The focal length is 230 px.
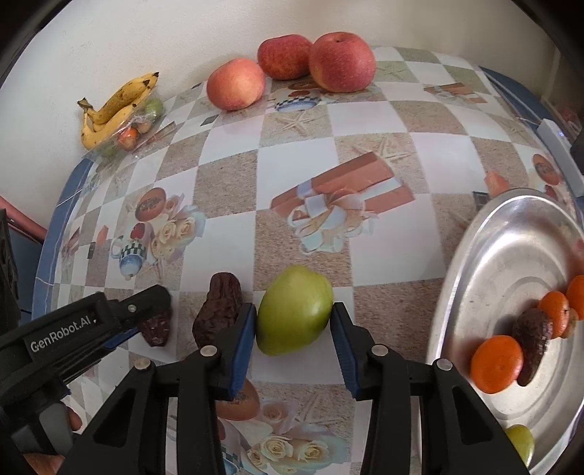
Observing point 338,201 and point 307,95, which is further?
point 307,95

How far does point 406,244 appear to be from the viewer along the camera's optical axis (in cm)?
13.6

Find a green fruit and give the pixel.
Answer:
(520, 442)

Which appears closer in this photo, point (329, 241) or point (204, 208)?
point (329, 241)

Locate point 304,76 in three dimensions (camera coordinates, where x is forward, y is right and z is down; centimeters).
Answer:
(23.8, 1.8, -23.8)

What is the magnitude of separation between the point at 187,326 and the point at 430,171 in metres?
0.22

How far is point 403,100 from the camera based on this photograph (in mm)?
177

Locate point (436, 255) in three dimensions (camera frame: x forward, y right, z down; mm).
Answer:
(128, 98, 3)

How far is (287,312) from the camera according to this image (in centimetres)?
10.7

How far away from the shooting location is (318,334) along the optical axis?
113 mm

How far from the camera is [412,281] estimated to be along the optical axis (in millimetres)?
128

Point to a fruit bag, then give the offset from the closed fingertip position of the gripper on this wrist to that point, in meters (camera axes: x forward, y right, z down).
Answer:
(128, 138), offset (0.139, -0.275, -0.226)

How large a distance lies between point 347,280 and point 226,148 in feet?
0.56

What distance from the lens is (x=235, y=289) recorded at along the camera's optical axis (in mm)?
133

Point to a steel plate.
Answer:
(511,238)

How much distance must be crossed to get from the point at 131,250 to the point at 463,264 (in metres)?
0.28

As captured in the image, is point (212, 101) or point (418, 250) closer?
point (418, 250)

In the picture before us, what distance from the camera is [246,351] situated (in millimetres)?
90

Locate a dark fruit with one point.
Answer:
[531,342]

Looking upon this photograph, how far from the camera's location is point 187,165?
0.693 feet

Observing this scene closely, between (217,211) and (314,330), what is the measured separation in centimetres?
12.7
